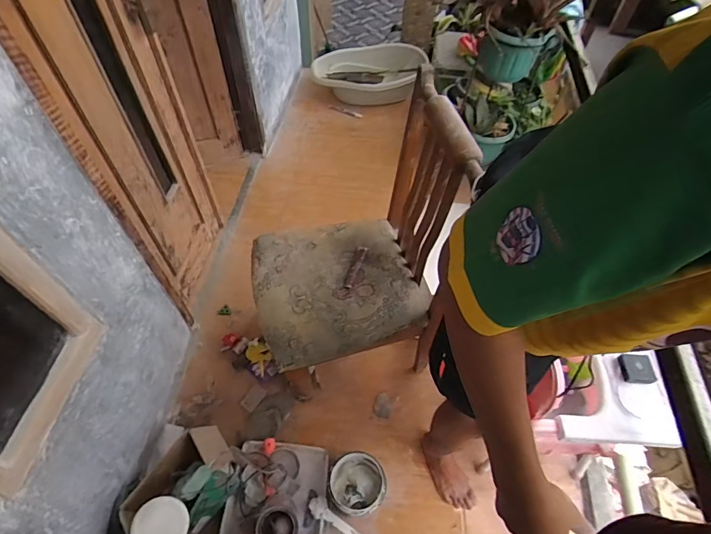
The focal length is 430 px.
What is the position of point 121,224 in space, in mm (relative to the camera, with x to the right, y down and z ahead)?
(-553, -101, 1008)

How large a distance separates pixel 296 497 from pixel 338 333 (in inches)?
19.63

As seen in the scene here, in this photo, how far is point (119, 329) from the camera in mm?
1045

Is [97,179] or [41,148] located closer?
[41,148]

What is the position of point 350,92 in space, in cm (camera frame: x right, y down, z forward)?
(-2.3, -84.6, 206.2)

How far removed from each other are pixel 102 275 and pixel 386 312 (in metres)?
0.672

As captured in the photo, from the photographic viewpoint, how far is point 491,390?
1.429 ft

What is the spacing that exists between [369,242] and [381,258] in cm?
6.9

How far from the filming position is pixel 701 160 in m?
0.224

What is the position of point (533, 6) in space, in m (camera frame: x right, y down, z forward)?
(0.496, -0.727, 1.187)

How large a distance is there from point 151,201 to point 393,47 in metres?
1.354

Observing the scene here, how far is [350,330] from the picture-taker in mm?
1078

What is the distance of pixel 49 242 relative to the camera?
2.676 ft

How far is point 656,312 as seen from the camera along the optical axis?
0.324 metres

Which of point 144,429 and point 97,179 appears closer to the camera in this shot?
point 97,179

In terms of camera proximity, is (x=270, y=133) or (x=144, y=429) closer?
(x=144, y=429)

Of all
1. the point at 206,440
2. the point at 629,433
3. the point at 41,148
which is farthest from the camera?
the point at 206,440

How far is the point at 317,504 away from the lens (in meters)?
1.143

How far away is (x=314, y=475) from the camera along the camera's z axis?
47.45 inches

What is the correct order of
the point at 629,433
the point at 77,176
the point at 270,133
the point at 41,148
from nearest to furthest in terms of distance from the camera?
the point at 41,148
the point at 77,176
the point at 629,433
the point at 270,133

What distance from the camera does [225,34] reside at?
149.1 centimetres

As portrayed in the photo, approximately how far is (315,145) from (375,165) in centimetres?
30.5

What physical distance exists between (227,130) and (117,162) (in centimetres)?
74.1
